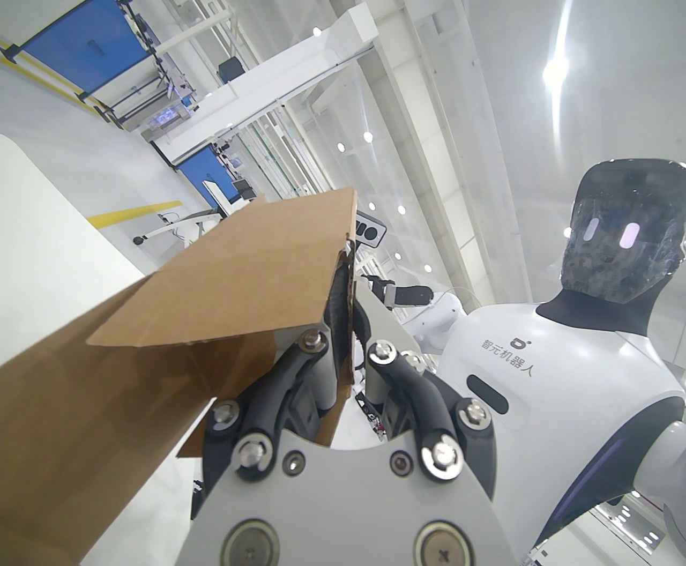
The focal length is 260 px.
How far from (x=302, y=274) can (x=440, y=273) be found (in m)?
6.569

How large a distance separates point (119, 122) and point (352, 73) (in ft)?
12.567

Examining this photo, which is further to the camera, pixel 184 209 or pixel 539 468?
pixel 184 209

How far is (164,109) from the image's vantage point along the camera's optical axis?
4.065 meters

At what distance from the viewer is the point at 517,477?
28.3cm

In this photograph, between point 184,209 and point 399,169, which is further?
point 399,169

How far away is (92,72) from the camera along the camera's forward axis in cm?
248.1

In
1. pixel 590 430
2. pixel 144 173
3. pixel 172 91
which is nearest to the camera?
pixel 590 430

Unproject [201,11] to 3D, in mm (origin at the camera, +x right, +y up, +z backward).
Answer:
(-2621, 4772, -4084)

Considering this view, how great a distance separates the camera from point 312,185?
6362 millimetres

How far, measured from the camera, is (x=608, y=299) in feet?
1.161

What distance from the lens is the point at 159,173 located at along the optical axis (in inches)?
155.53

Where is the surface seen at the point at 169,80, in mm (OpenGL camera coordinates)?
(-2671, 2994, -3544)

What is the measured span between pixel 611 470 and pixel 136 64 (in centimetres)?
482.4

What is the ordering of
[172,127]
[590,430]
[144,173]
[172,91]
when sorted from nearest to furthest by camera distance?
1. [590,430]
2. [144,173]
3. [172,91]
4. [172,127]

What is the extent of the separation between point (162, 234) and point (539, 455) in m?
3.269

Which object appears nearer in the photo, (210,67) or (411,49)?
(411,49)

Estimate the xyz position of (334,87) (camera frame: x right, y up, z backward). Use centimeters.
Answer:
(-31.6, 390.2, -497.1)

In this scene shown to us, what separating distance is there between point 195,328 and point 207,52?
6553 mm

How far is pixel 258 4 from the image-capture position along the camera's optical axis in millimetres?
4176

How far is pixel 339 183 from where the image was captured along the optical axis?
6479mm

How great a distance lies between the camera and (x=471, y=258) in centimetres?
523.0

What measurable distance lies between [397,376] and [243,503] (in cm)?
4.9
